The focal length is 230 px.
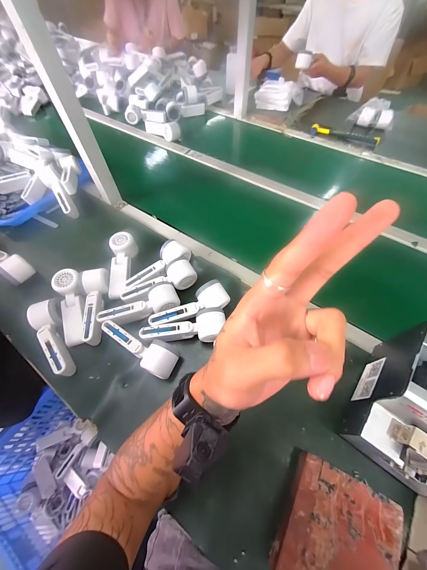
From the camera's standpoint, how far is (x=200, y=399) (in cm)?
22.1

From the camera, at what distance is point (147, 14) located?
4.356 ft

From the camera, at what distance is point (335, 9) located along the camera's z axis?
1.009 metres

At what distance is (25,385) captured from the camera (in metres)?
0.729

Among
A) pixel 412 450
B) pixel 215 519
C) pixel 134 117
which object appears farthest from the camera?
pixel 134 117

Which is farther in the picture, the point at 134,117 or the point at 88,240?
the point at 134,117

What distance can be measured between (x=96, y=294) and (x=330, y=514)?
53.3 cm

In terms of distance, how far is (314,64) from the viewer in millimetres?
1017

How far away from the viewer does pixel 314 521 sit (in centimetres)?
30.5

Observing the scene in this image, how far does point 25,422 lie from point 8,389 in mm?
129

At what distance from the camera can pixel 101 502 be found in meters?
0.259

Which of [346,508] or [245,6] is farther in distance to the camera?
[245,6]

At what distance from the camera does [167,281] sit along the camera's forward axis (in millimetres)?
514

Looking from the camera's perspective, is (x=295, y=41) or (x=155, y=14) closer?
(x=295, y=41)

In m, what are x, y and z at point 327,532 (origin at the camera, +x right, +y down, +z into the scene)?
(0.147, 0.319, 0.298)

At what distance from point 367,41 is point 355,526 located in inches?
66.89

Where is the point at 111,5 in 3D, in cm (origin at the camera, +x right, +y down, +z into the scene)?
(-57.5, -156.7, 129.8)

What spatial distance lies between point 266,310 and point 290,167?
3.307ft

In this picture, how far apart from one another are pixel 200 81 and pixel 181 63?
8.76 inches

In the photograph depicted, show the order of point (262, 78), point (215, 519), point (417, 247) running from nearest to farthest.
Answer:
point (215, 519) → point (417, 247) → point (262, 78)

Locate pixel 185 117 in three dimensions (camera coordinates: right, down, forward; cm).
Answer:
(-11.9, -71.8, 99.0)

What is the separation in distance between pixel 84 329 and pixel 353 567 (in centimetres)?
52.8

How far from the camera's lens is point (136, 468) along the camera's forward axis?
0.864ft
